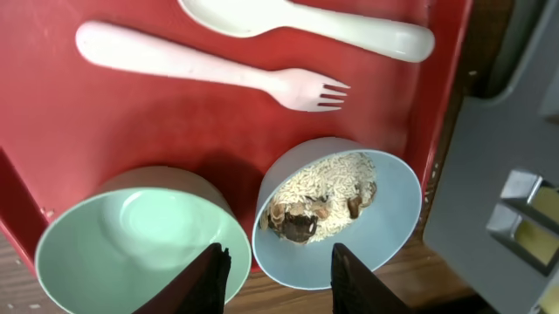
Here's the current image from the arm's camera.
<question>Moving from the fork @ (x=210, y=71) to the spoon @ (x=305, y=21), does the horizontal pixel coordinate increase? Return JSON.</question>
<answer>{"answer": "yes"}</answer>
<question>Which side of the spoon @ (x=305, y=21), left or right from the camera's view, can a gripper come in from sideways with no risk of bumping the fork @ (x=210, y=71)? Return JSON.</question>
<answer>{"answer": "right"}</answer>
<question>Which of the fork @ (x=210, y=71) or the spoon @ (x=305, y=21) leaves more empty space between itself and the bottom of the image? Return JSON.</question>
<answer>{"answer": "the spoon"}</answer>
